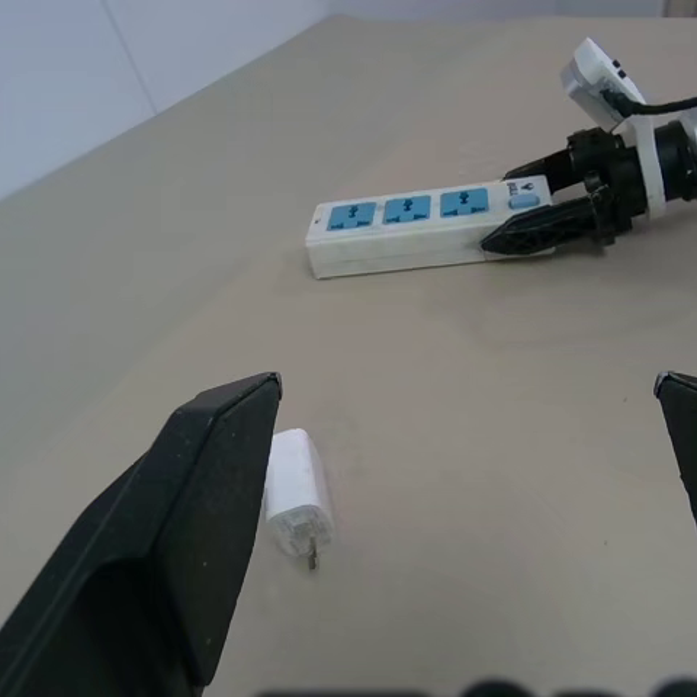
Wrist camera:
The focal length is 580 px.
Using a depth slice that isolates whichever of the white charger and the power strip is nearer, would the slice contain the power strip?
No.

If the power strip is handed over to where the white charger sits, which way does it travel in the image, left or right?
Left.

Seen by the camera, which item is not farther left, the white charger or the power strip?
The power strip.

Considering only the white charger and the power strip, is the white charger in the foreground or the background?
The foreground.

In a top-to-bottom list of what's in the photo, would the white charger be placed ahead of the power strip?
No.

